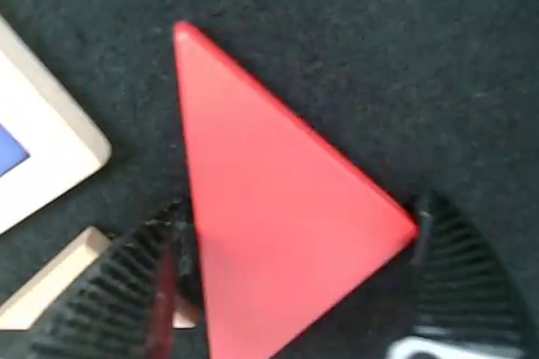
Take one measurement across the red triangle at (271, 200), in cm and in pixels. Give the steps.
Physical span: about 3.9 cm
Endpoints: (194, 209), (379, 188)
Span in the image = sqrt((379 - 194)^2 + (209 - 188)^2) = 186 px
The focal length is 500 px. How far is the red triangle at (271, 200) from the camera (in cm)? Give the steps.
Depth = focal length * physical span / span in the image = 500 * 3.9 / 186 = 10.5 cm
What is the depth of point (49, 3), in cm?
9.3
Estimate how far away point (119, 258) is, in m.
0.098
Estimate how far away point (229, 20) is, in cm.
9.5
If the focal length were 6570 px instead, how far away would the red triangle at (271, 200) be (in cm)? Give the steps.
Depth = focal length * physical span / span in the image = 6570 * 3.9 / 186 = 137.8 cm
